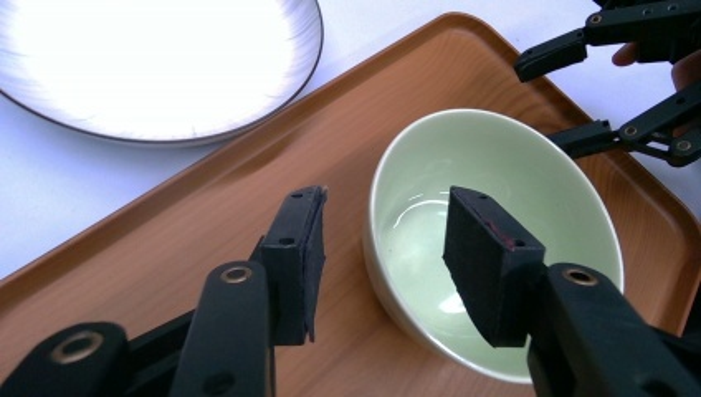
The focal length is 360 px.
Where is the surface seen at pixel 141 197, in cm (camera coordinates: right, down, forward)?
(-10.0, -0.1, 17.1)

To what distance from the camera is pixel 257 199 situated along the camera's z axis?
7.78 inches

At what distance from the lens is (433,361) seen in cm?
18.9

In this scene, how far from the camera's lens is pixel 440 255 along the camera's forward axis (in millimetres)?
209

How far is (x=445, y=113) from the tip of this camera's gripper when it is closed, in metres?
0.081

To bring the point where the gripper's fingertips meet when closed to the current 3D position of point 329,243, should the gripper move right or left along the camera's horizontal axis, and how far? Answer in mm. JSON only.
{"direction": "left", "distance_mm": 21}

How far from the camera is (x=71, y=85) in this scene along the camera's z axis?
18.9cm

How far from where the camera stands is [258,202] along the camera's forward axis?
0.197 metres

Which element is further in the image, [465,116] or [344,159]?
[344,159]

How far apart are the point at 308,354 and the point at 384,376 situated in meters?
0.040

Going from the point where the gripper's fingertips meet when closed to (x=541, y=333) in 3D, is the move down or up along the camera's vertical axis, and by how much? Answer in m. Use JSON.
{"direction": "down", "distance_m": 0.019}

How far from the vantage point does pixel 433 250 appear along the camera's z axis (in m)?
0.209

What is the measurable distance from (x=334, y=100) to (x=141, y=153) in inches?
4.66

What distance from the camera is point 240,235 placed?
0.188 metres

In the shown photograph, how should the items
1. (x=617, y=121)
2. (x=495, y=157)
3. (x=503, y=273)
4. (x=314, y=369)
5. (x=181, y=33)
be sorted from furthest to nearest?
(x=617, y=121), (x=181, y=33), (x=495, y=157), (x=314, y=369), (x=503, y=273)

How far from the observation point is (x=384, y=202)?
0.183 m

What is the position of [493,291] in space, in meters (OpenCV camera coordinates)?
(0.031, 0.020, 0.077)

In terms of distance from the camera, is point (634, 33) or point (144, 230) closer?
point (144, 230)

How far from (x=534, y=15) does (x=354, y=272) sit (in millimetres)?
308

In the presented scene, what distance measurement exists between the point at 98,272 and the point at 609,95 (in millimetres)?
397

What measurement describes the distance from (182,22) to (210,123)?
79 millimetres

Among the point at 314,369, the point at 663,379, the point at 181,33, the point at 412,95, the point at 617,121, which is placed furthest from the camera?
the point at 617,121

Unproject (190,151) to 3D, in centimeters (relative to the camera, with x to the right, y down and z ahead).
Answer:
(-8.9, -2.6, 19.9)

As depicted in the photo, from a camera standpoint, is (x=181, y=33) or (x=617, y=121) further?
(x=617, y=121)

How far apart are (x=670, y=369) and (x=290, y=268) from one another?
0.207ft

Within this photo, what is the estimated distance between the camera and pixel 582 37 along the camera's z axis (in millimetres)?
210

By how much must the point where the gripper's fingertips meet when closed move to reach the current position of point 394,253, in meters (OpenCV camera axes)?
(0.015, 0.023, 0.089)
